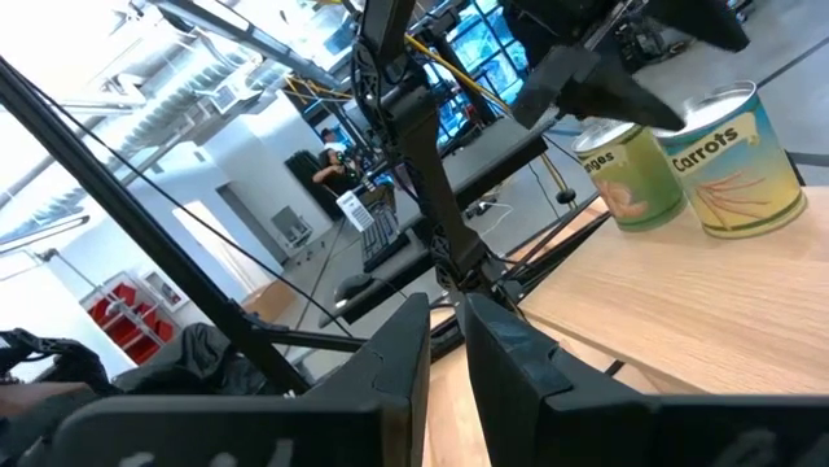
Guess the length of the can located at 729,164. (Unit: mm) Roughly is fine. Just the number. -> 111
